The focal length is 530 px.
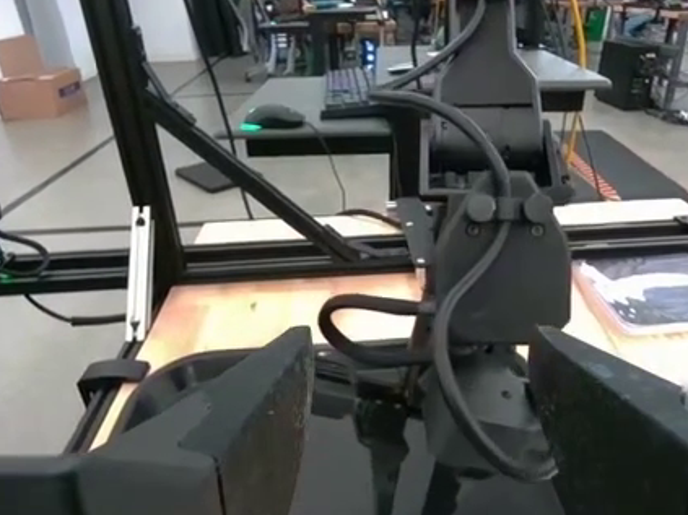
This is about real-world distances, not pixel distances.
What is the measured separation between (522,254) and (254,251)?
521 mm

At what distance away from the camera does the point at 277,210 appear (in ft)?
2.152

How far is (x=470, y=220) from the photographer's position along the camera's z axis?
0.762ft

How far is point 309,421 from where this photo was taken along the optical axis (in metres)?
0.456

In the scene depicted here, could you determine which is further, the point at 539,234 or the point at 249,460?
the point at 539,234

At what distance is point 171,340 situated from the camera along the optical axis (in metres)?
0.573

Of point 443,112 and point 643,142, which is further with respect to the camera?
point 643,142

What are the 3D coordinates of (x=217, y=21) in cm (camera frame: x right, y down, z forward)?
(-116.7, -218.7, 491.2)

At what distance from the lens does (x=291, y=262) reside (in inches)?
26.64

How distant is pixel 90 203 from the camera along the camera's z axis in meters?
3.265

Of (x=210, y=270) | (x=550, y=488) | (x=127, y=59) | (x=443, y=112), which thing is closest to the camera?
(x=443, y=112)

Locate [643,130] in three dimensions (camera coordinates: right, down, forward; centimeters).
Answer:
(235.1, -99.7, 394.9)

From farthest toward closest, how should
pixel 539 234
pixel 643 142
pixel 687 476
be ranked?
pixel 643 142 > pixel 539 234 > pixel 687 476

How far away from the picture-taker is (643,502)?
67 millimetres

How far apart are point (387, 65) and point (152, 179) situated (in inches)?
30.37

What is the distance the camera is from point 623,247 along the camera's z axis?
25.81 inches

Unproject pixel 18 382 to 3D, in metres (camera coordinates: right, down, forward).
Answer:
(-1.137, 0.439, 1.903)

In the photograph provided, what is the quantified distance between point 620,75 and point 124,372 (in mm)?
4958

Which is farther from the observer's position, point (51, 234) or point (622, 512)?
point (51, 234)

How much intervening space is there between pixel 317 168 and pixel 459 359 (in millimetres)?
968

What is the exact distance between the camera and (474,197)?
23.1cm

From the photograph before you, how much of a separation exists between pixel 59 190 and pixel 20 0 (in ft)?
9.031

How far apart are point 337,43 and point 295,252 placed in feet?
10.650
